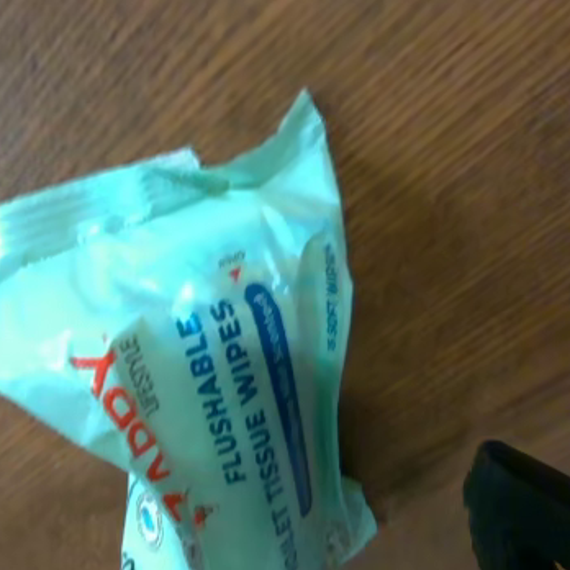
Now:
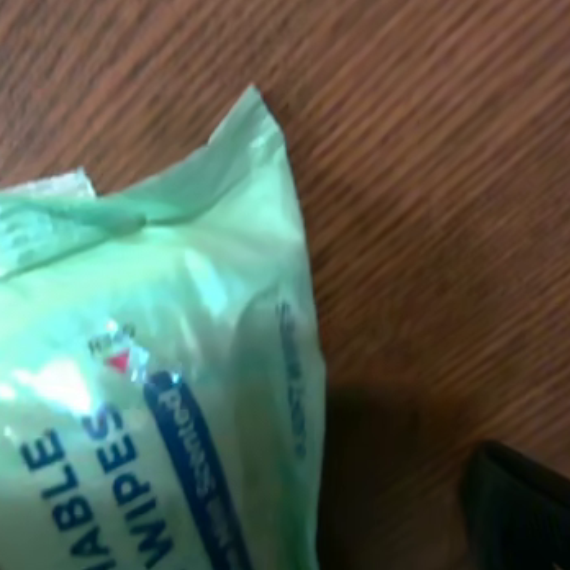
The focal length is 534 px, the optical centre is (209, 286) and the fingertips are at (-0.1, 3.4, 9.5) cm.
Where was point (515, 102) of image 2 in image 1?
[492, 108]
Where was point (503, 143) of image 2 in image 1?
[482, 137]
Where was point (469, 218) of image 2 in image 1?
[454, 191]
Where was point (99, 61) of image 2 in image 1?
[193, 65]
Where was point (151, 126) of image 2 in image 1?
[228, 115]
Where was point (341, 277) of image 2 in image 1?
[359, 231]
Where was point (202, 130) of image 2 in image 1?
[265, 118]
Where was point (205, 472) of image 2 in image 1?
[278, 347]
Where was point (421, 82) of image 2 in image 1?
[427, 91]
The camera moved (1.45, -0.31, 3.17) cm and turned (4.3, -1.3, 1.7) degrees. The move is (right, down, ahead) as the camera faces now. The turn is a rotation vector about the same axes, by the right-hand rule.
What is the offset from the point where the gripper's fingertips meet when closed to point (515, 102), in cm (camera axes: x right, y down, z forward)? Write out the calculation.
In image 1: (492, 108)
Lens distortion: small
Corrected for the turn = (492, 108) rotated by (-4.3, 1.3, -1.7) degrees = (496, 141)
Parallax in y = 141 − 102 = 39 px
Pixels from centre = 141 − 286 = -145 px
Depth = (focal length × move down − pixels from centre × move ahead) / parallax = (534 × (-0.31) − (-145) × 3.17) / 39 = (-165.54 − (-459.65)) / 39 = 294.11 / 39 = 7.5 cm
Right of the camera = (x − centre x) × depth / focal length = (515 − 209) × 7.5 / 534 = 4.3 cm
Down from the camera = (y − centre y) × depth / focal length = (102 − 286) × 7.5 / 534 = -2.6 cm
Offset = (right, down, depth) − fingertips = (4.3, -2.6, 7.5) − (-0.1, 3.4, 9.5) = (4.4, -6.0, -2.0) cm
If I closed now, would that point be between the fingertips? no
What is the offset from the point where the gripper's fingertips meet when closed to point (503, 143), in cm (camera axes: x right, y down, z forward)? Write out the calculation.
In image 1: (482, 137)
Lens distortion: small
Corrected for the turn = (482, 137) rotated by (-4.3, 1.3, -1.7) degrees = (488, 170)
Parallax in y = 170 − 143 = 27 px
Pixels from centre = 170 − 286 = -116 px
Depth = (focal length × move down − pixels from centre × move ahead) / parallax = (534 × (-0.31) − (-116) × 3.17) / 27 = (-165.54 − (-367.72)) / 27 = 202.18 / 27 = 7.5 cm
Right of the camera = (x − centre x) × depth / focal length = (503 − 209) × 7.5 / 534 = 4.1 cm
Down from the camera = (y − centre y) × depth / focal length = (143 − 286) × 7.5 / 534 = -2.0 cm
Offset = (right, down, depth) − fingertips = (4.1, -2.0, 7.5) − (-0.1, 3.4, 9.5) = (4.2, -5.4, -2.0) cm
If I closed now, would that point be between the fingertips? no
